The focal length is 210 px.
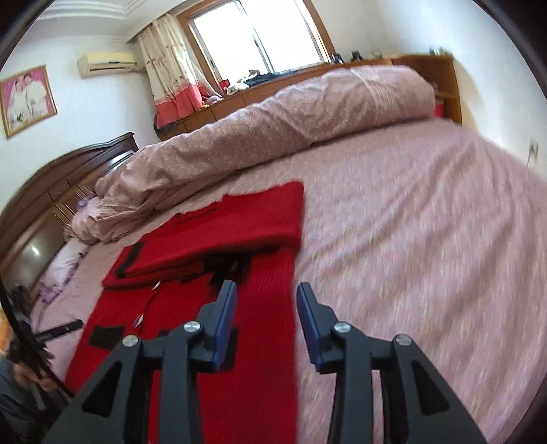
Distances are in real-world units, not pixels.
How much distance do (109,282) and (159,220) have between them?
0.26 m

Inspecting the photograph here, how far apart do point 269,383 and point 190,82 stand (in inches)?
105.60

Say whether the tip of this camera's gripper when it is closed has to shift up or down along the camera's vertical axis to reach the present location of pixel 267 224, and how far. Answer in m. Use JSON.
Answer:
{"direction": "up", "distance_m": 0.048}

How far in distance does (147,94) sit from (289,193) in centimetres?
289.5

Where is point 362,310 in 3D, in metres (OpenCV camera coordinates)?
(0.087, 0.069, 0.163)

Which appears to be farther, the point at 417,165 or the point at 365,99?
the point at 365,99

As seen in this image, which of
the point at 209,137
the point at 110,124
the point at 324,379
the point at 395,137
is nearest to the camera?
the point at 324,379

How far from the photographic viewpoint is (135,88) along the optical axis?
5.807ft

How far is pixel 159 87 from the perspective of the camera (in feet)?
6.33

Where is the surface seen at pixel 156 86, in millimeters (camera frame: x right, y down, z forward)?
(-1372, -1869, 1920)

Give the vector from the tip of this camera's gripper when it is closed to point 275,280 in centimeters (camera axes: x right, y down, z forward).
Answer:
(1.0, 1.2, 8.6)

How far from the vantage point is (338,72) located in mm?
544

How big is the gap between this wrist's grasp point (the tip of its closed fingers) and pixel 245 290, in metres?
0.10

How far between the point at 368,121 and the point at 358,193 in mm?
337

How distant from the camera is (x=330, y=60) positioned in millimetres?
1741

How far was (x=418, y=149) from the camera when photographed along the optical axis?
33.3cm

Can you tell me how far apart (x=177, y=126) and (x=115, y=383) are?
268.8cm

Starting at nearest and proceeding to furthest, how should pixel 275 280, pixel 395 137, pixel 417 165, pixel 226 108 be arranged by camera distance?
pixel 275 280 → pixel 417 165 → pixel 395 137 → pixel 226 108

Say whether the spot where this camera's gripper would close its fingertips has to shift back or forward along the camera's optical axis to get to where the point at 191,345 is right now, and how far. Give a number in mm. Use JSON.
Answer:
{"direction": "back", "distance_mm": 61}

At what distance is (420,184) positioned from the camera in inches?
9.84

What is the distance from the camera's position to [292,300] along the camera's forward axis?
0.19 m

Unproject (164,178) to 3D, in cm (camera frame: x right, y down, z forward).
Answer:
(-29.0, -15.9, 54.6)

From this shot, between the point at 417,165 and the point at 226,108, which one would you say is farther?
the point at 226,108

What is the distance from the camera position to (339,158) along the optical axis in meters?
0.42

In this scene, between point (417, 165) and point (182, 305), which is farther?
point (417, 165)

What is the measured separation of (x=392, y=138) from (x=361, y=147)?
94 mm

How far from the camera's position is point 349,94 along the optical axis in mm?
464
